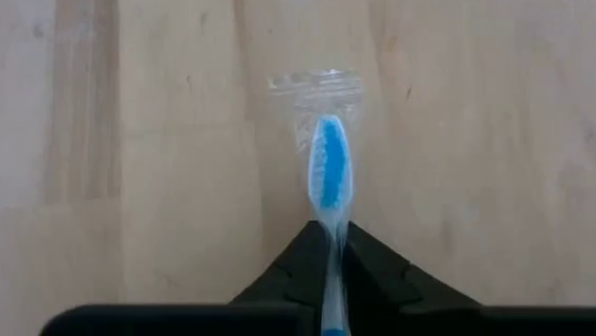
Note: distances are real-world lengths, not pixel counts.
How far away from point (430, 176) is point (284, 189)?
4.8 centimetres

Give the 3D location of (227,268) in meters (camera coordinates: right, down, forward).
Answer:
(-0.021, 0.030, 0.101)

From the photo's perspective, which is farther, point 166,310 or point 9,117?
point 9,117

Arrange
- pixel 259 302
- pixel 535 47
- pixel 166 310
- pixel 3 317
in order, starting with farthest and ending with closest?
1. pixel 535 47
2. pixel 3 317
3. pixel 259 302
4. pixel 166 310

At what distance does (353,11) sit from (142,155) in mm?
89

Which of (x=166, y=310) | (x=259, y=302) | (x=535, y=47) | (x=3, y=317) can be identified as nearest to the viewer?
(x=166, y=310)

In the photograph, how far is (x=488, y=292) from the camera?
105mm

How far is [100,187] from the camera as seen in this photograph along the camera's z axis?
0.346 feet

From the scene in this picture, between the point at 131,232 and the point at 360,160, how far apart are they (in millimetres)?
76

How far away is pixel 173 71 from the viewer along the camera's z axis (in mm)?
115

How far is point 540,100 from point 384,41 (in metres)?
0.059

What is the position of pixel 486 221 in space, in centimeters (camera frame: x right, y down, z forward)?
(6.1, 1.7, 11.0)

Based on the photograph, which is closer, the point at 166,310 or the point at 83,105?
the point at 166,310

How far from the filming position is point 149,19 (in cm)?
11.9

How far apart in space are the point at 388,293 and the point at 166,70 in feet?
0.324

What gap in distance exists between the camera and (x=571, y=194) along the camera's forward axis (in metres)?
0.113

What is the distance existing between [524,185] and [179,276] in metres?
0.115

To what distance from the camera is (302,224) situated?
0.107 metres

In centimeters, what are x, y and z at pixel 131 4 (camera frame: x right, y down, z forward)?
(-5.9, -5.8, 12.0)

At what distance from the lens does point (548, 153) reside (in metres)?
0.116

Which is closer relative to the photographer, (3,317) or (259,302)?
(259,302)

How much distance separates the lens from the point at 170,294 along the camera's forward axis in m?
0.100

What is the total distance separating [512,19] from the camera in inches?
4.98
